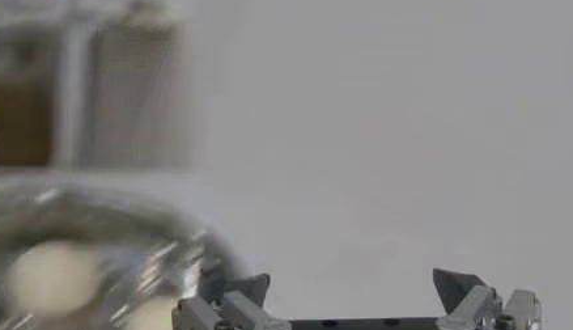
1. what is distance of the spot at <259, 199> to the camera
Give it in cm. Round it. Tell me briefly.
71 centimeters from the camera.
2. Could you check which is nearer to the camera, the spot at <186, 195> or the spot at <38, 297>? Tell me briefly.
That's the spot at <38, 297>.
3. Is it more than 59 centimeters from the camera to the spot at <438, 126>? Reply YES or NO.
NO
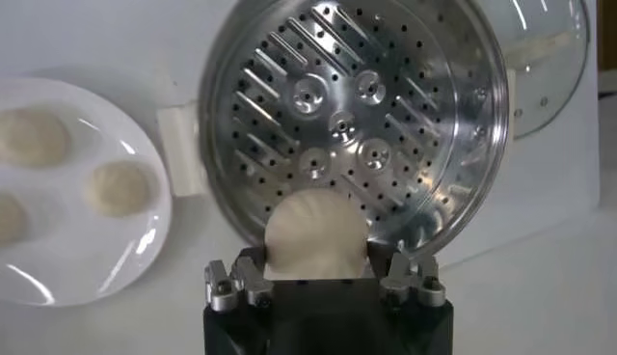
4. what is distance of the spot at <267, 76> to the camera
Give it in cm. Round it. Tell me briefly.
33 centimeters from the camera.
5. Could you check which is nearer to the camera, the spot at <30, 253> or the spot at <380, 188>? Tell me briefly.
That's the spot at <380, 188>.
6. Is it more than 52 centimeters from the camera to the spot at <450, 164>? Reply YES or NO.
NO
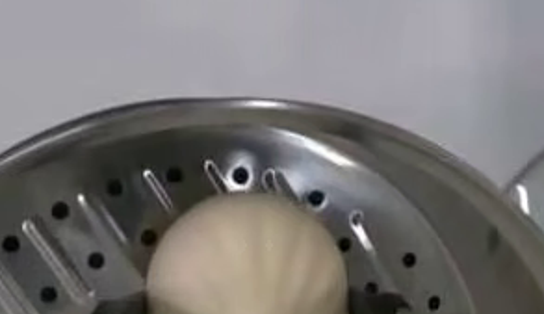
7. what is distance of the spot at <478, 25> to the camera
Give it in cm. Round it. Tell me briefly.
46 centimeters from the camera.
8. Could you check which is nearer to the camera, the spot at <307, 71> or the spot at <379, 257>? Tell me briefly.
That's the spot at <379, 257>.
9. Is it more than 9 centimeters from the camera to the spot at <8, 214>? Reply YES or NO.
YES
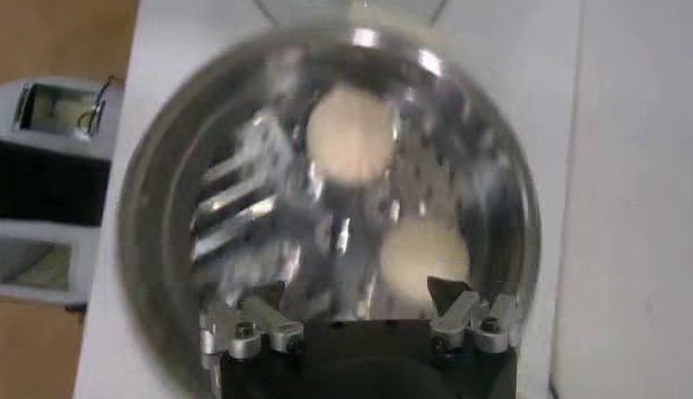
10. what is distance of the spot at <242, 110> to the camera
Give it in cm. Round it. Tell me briefly.
33 centimeters from the camera.
11. Could you check which is nearer to the camera, the spot at <513, 218> or the spot at <25, 21>? Tell me briefly.
That's the spot at <513, 218>.
12. Is it more than 80 centimeters from the camera to the spot at <218, 188>? Reply YES or NO.
NO
